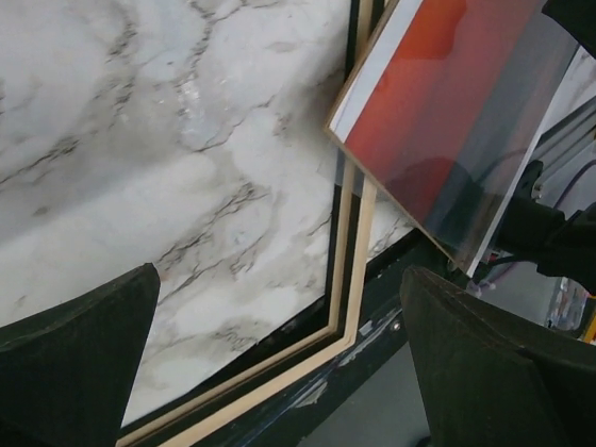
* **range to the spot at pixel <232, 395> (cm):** 27.2
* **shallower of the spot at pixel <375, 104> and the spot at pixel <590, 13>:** spot at pixel <375, 104>
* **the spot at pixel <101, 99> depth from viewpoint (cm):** 16.9
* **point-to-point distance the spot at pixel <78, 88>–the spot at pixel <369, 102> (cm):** 14.7
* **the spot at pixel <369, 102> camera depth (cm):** 23.5
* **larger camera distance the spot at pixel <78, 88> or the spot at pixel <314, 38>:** spot at pixel <314, 38>
